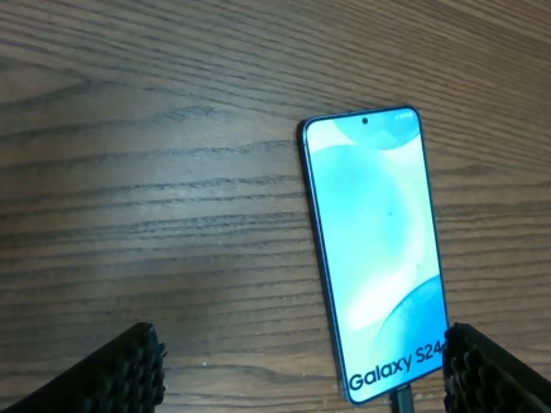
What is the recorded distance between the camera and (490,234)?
0.882ft

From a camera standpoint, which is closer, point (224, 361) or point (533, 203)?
point (224, 361)

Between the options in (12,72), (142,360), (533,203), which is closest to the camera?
(142,360)

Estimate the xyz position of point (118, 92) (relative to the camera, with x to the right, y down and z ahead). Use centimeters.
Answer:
(-7.1, -5.1, 18.6)

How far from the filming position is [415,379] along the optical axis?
24.0 cm

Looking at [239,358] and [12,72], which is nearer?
[12,72]

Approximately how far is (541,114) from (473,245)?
4.42 inches

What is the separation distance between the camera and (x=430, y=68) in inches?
9.76

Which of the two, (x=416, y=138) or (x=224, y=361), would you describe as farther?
(x=416, y=138)

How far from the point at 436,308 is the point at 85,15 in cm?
23.9

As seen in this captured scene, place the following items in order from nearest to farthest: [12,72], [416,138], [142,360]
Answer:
[142,360] → [12,72] → [416,138]

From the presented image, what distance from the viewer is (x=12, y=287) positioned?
174 mm

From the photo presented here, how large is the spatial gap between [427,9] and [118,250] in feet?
0.737

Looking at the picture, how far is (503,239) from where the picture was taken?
0.896 ft

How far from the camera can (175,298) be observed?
0.197m

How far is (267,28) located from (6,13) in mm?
114

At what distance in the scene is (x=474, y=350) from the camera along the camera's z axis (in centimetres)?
8.8

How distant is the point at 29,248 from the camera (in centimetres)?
17.6

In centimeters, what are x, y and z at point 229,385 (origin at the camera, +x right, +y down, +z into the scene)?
(-2.3, 9.0, 20.8)

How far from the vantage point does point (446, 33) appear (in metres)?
0.252

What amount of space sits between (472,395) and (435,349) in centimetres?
17.0

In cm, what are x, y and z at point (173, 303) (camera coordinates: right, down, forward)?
(-4.8, 4.6, 19.7)
